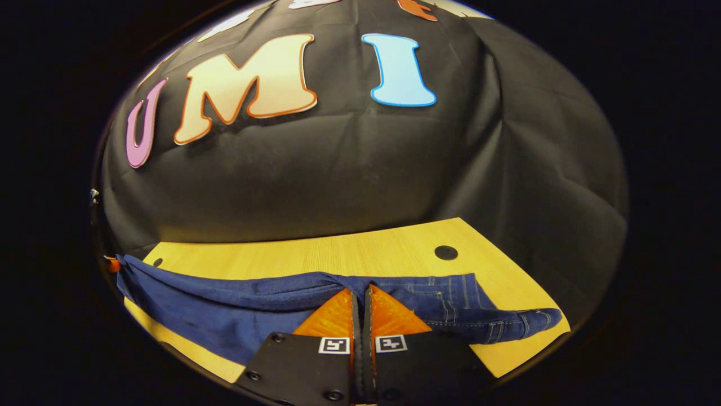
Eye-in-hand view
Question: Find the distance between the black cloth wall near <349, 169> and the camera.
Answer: 364 millimetres

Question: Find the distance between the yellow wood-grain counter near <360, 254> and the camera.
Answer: 362 millimetres

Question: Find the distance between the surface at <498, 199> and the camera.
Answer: 538 millimetres

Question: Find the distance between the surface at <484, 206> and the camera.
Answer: 529 millimetres

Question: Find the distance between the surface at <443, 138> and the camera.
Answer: 392 millimetres

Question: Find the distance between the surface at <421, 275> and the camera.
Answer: 293 millimetres

